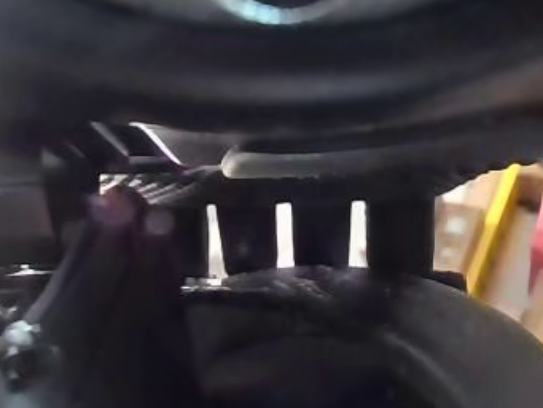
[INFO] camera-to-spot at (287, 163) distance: 68 mm
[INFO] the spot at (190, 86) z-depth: 55 mm
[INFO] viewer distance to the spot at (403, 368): 76 mm
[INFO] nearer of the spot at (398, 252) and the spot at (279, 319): the spot at (279, 319)
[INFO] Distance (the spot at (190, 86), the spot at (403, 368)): 54 mm
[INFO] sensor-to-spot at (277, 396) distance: 79 mm
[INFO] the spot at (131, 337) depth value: 61 mm
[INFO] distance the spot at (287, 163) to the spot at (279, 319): 32 mm
